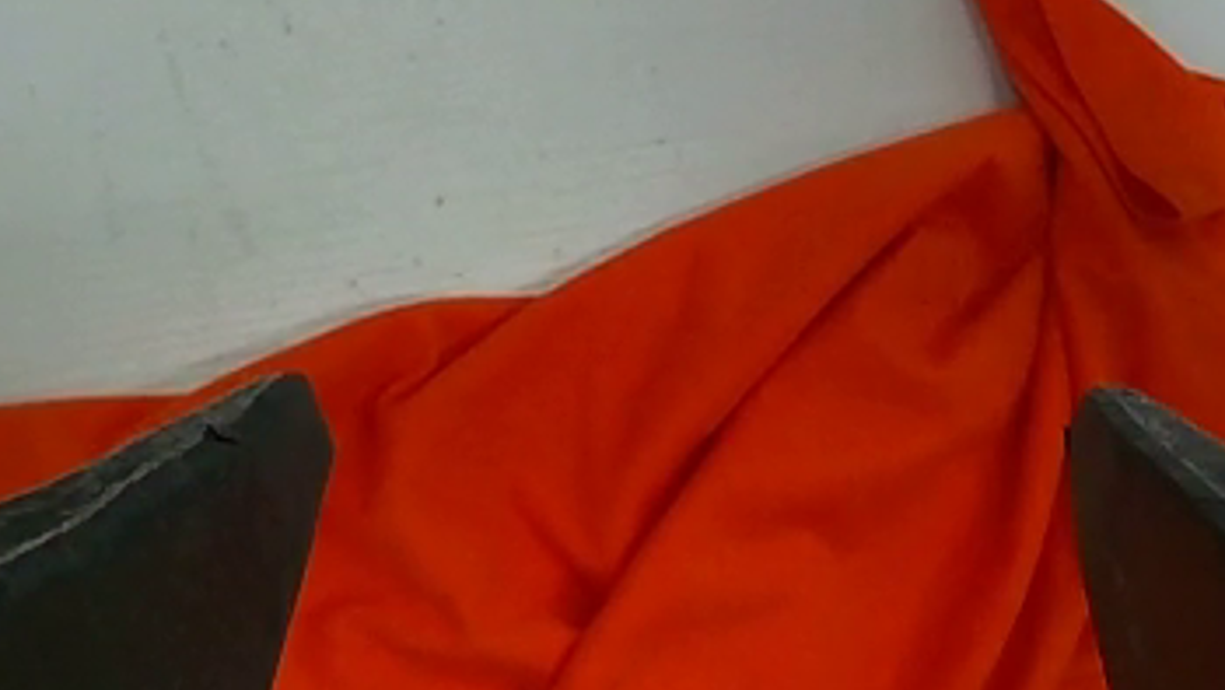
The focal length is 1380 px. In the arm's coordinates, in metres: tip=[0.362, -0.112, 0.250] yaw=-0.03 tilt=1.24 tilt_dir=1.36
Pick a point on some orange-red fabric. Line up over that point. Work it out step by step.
Orange-red fabric: pixel (687, 688)
Going straight down, the gripper lands at: (310, 578)
Error right in the picture ≈ 0.096 m
Error up in the picture ≈ -0.026 m
Picture right, in the arm's axes = (cos(yaw), sin(yaw)) = (cos(-0.03), sin(-0.03)) = (1.000, -0.030)
Picture up, in the arm's axes = (-sin(yaw), cos(yaw)) = (0.030, 1.000)
Move = error right × picture right + error up × picture up = 0.096 × (1.000, -0.030) + (-0.026) × (0.030, 1.000) = (0.095, -0.029) m
New position = tip + move = (0.362, -0.112) + (0.095, -0.029) = (0.457, -0.141) m
Distance to move = √(0.095² + (-0.029)²) = 0.099 m
Lined up before the move (within 0.02 m)? 0.099 ≥ 0.02, so no
